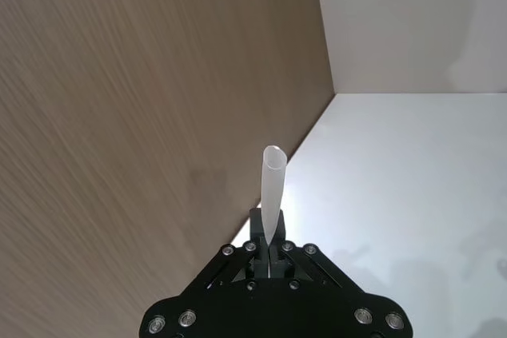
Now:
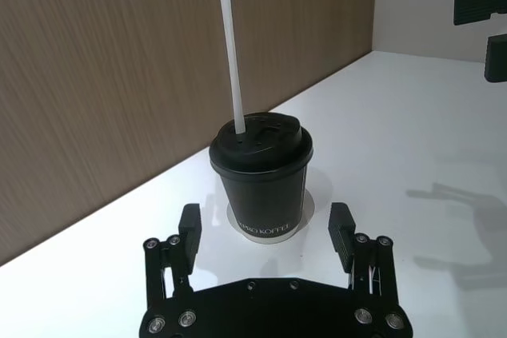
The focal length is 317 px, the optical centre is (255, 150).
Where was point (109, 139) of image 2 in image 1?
[116, 321]
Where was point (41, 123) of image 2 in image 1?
out of view
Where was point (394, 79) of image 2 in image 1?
[369, 131]
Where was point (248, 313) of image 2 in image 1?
on the gripper
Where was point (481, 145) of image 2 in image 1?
[479, 210]
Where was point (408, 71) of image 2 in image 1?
[378, 117]
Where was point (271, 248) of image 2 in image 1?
out of view
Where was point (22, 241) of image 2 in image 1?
out of view
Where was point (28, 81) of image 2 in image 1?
[15, 321]
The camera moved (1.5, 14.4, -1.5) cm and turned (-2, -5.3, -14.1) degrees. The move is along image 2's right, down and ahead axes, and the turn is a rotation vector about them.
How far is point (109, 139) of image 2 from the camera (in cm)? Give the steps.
Match in image 1: (116, 321)
Lens distortion: small
Corrected for the turn = (116, 321) rotated by (2, 5.3, 14.1) degrees = (118, 268)
Disparity in y = 268 - 139 = 129 px
Pixels from centre = 268 - 150 = 118 px
Depth = (focal length * move down - pixels from centre * move ahead) / disparity = (317 * 14.4 - 118 * (-1.5)) / 129 = (4564.8 - (-177)) / 129 = 4741.8 / 129 = 36.8 cm
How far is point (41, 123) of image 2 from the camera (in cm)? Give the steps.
Match in image 1: out of view, so can't triangulate
Depth by eye ≈ 30.5 cm
